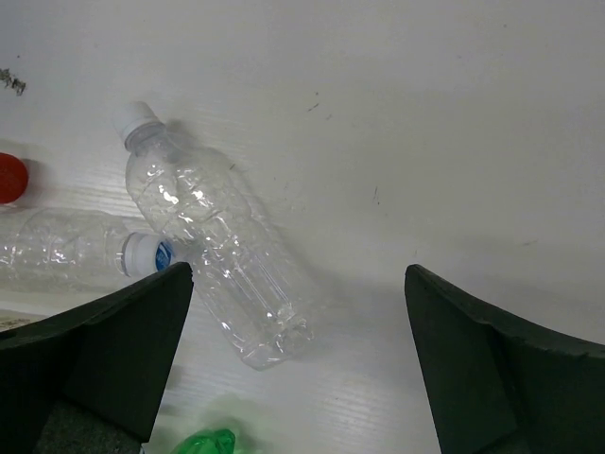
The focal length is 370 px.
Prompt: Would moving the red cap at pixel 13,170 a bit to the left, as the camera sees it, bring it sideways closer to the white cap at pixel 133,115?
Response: no

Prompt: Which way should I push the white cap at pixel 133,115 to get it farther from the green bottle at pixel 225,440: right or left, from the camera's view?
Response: left

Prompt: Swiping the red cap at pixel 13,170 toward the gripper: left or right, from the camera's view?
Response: right

